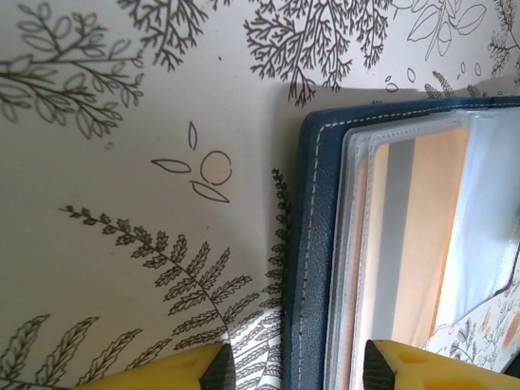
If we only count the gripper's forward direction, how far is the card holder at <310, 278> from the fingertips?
9 millimetres
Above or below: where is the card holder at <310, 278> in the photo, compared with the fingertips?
above
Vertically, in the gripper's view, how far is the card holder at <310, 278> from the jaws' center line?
up 18 millimetres
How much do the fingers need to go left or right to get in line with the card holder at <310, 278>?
right 3 millimetres
